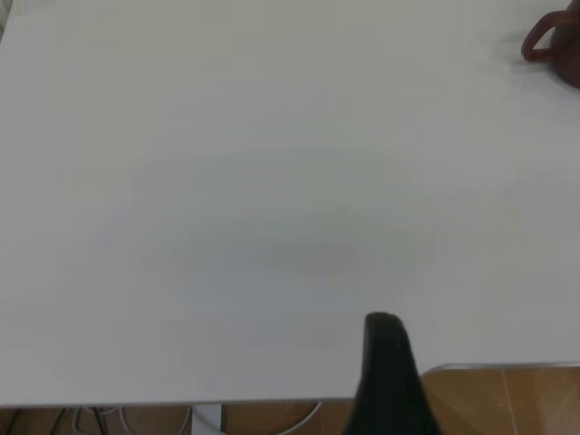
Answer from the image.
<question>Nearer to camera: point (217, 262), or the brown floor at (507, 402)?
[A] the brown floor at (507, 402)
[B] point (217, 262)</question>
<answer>[B]</answer>
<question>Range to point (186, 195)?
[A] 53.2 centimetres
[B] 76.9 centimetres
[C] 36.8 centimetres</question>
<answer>[A]</answer>
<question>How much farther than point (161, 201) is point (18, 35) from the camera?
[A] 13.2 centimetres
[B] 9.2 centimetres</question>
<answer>[B]</answer>
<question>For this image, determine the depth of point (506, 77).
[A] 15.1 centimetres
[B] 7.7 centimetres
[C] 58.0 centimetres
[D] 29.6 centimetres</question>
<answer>[C]</answer>
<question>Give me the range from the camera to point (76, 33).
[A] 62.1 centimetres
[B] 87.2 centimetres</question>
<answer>[A]</answer>
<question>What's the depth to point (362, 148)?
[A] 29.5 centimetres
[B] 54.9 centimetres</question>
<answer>[B]</answer>
